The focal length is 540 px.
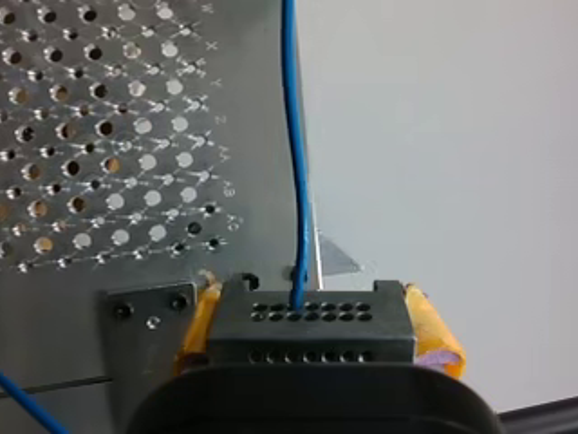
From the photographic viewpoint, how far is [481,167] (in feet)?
1.207

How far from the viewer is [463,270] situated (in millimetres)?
376

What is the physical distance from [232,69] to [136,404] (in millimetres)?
198

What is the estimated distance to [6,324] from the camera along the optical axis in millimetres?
298

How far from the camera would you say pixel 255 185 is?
0.319 meters

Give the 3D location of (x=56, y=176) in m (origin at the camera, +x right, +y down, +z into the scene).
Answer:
(-0.125, -0.022, 0.297)

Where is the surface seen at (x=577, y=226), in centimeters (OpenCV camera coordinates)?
(20.7, 0.7, 38.7)

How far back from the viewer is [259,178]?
319 millimetres

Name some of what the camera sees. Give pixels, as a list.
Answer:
- connector (311,328)

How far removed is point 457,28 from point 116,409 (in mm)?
308

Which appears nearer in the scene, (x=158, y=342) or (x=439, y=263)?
(x=158, y=342)

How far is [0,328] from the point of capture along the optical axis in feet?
0.978

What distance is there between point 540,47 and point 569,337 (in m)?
0.210

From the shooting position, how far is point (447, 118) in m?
0.355

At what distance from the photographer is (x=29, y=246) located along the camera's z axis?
298 mm

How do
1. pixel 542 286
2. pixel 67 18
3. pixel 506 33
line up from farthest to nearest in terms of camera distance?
1. pixel 542 286
2. pixel 506 33
3. pixel 67 18

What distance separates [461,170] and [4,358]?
11.79 inches

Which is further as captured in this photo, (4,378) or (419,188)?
(419,188)
